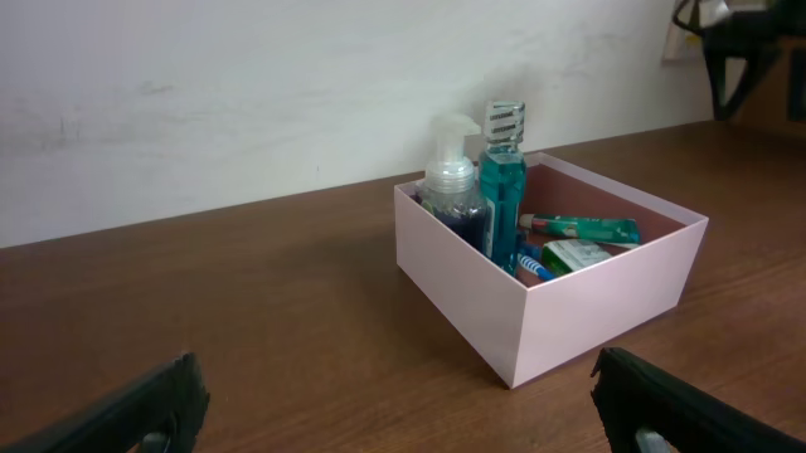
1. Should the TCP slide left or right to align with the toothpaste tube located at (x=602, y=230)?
right
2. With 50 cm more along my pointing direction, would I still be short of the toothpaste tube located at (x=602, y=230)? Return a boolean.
false
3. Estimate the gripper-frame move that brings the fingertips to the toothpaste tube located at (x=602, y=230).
right by 19.8 cm / down by 11.0 cm / forward by 29.4 cm
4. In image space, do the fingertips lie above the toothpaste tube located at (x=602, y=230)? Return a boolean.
false
